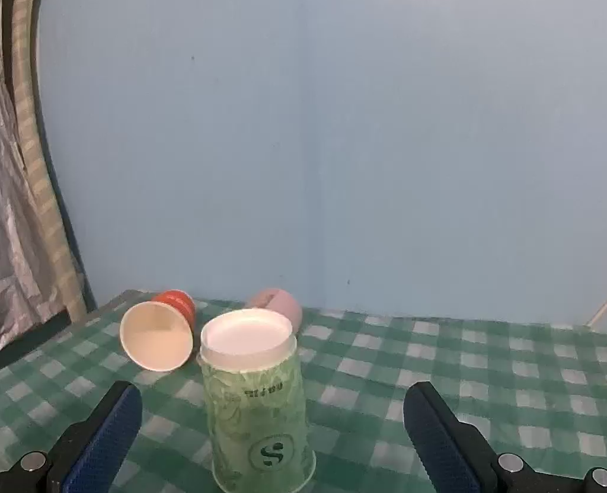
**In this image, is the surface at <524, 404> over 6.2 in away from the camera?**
yes

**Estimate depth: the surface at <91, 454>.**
I'd estimate 6.6 cm.

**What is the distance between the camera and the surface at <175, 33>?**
It's about 47.7 cm away.

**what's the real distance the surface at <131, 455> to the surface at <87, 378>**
Approximately 15.7 cm.

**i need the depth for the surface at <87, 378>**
Looks like 36.7 cm.

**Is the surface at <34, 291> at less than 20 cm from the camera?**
no

